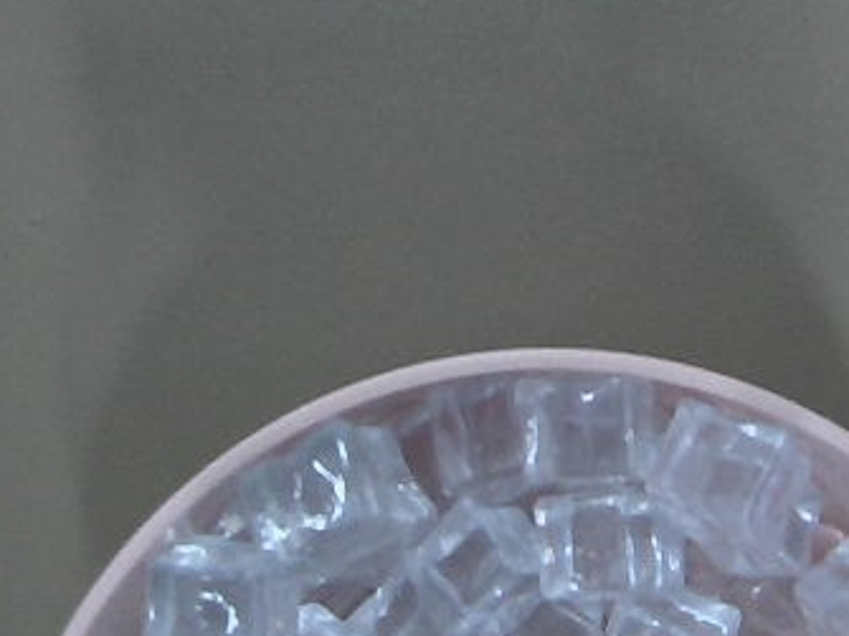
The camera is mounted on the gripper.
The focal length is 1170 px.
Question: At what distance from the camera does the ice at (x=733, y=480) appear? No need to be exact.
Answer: 23 cm

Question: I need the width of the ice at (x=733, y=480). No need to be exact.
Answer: 3 cm

